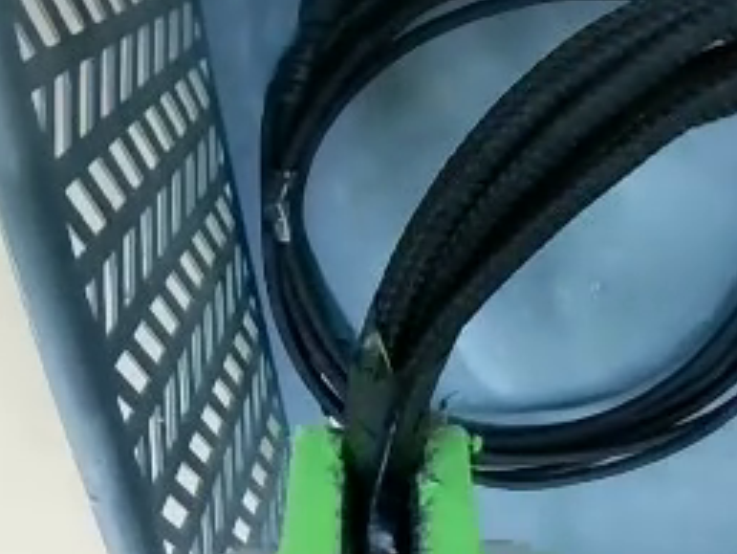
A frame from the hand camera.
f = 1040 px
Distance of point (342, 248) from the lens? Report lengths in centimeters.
approximately 29.8 cm
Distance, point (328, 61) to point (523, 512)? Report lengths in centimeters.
approximately 16.5 cm
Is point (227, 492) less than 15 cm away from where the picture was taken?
no
